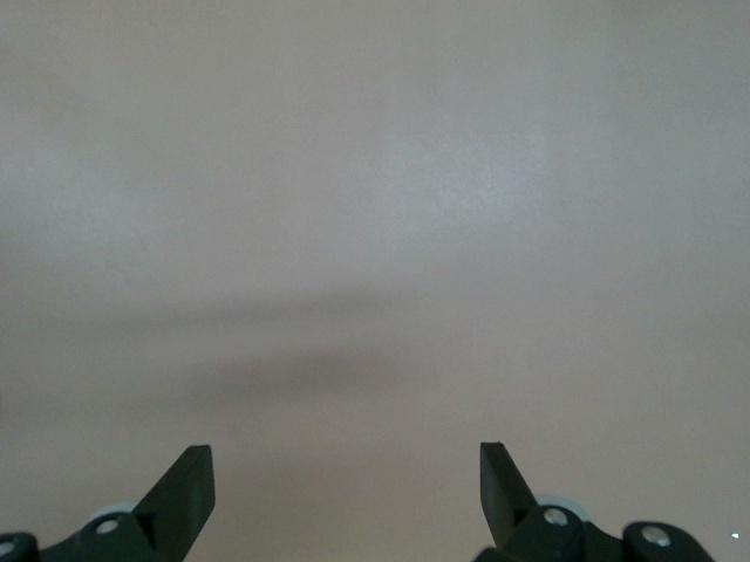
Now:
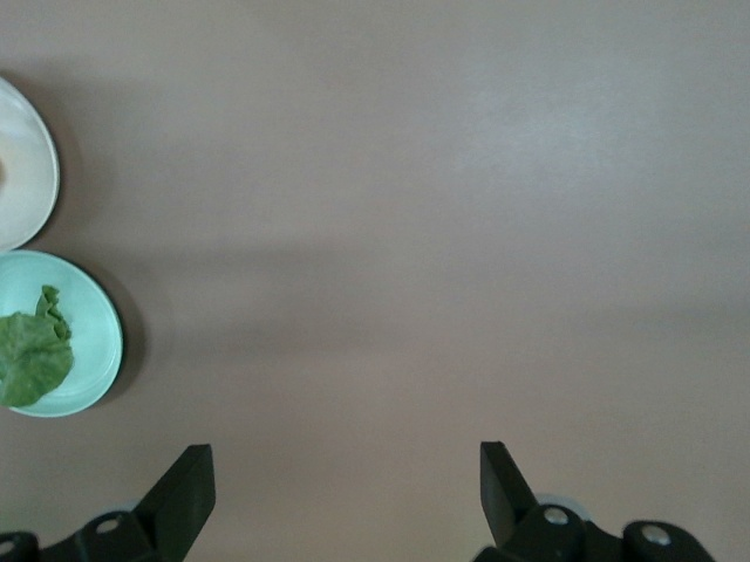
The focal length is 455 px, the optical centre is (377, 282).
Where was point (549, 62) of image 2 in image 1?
[291, 163]
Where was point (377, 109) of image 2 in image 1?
[157, 208]
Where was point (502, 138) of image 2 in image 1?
[260, 226]
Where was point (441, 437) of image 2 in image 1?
[241, 487]
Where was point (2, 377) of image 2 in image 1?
out of view
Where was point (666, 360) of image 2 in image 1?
[430, 407]
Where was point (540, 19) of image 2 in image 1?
[280, 130]
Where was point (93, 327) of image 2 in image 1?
out of view
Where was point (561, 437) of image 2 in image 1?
[348, 483]
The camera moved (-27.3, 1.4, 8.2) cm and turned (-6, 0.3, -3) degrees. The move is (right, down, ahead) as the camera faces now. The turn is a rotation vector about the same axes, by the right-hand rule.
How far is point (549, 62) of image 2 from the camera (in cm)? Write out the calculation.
Same point in image 1: (291, 163)
Lens distortion: small
Without the rotation = (291, 163) rotated by (6, -0.3, 3) degrees = (293, 106)
Shift in x = 293 − 549 = -256 px
Pixels from centre = 293 − 377 = -84 px
Depth = (focal length × move right − pixels from centre × move ahead) ÷ shift = (455 × (-27.3) − (-84) × 8.2) ÷ (-256) = (-12421.5 − (-688.8)) ÷ (-256) = -11732.7 ÷ (-256) = 45.8 cm
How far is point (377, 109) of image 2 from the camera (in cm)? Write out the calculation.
Same point in image 1: (157, 208)
Lens distortion: small
Without the rotation = (157, 208) rotated by (6, -0.3, 3) degrees = (154, 146)
Shift in x = 154 − 377 = -223 px
Pixels from centre = 154 − 377 = -223 px
Depth = (focal length × move right − pixels from centre × move ahead) ÷ shift = (455 × (-27.3) − (-223) × 8.2) ÷ (-223) = (-12421.5 − (-1828.6)) ÷ (-223) = -10592.9 ÷ (-223) = 47.5 cm
